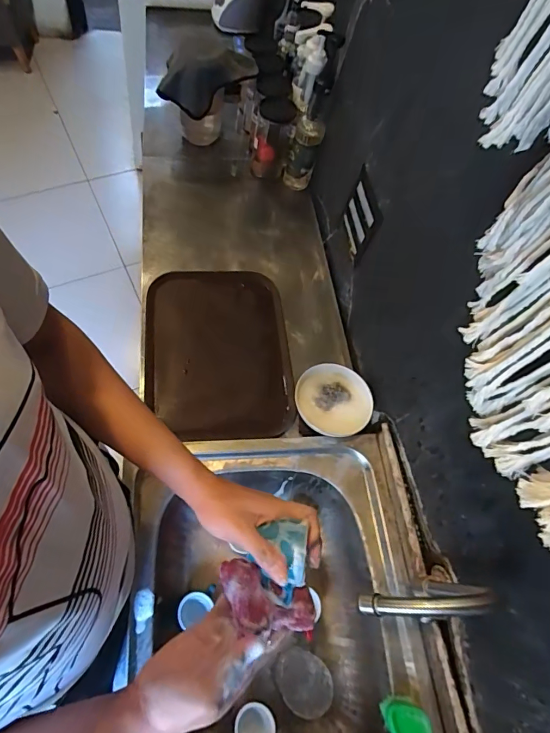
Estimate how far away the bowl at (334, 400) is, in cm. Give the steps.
Edge pixels: (294, 401), (373, 401)
True size ~ 16.0 cm
Size in pixels = 373 - 294 = 79 px
Focal length ~ 420 px
Distance from the camera = focal length * true size / size in pixels = 420 * 16.0 / 79 = 85.1 cm
